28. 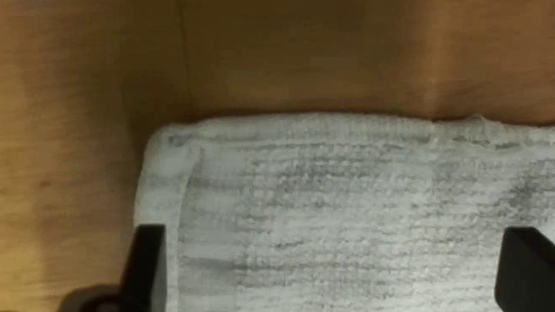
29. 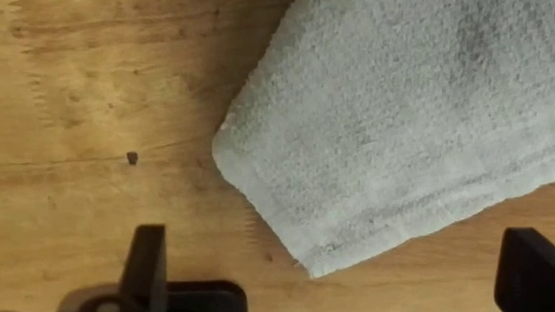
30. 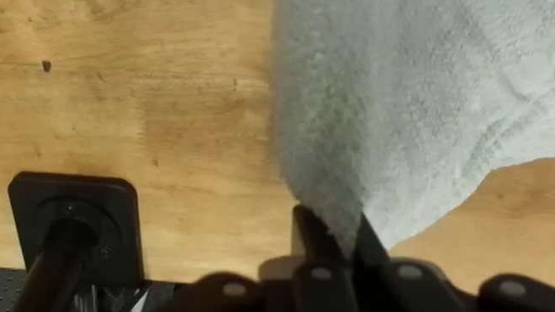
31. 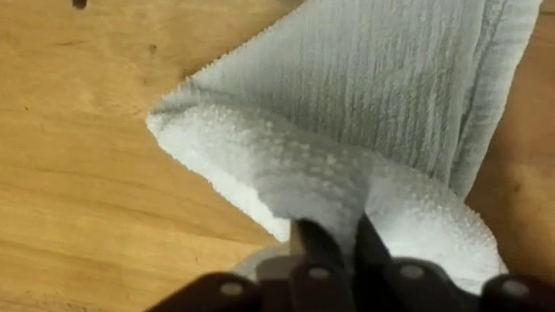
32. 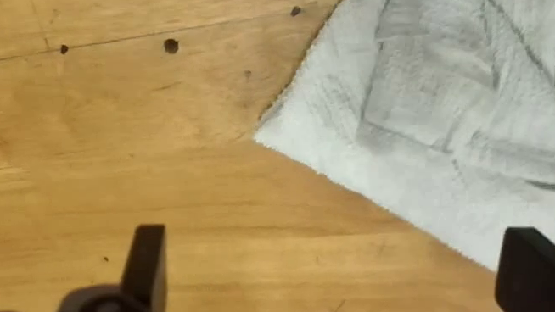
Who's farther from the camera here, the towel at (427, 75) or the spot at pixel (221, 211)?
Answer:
the spot at pixel (221, 211)
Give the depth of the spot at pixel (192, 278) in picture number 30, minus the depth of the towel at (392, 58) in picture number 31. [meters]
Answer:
0.097m
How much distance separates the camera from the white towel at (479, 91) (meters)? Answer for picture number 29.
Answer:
0.243m
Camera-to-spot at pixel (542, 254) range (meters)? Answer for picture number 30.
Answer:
0.372m
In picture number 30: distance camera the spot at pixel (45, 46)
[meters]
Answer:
0.310m
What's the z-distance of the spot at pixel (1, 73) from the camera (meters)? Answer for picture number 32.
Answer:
0.396m
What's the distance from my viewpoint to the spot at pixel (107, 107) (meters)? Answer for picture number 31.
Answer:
0.364m
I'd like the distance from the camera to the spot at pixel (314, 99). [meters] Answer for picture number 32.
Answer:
0.369m
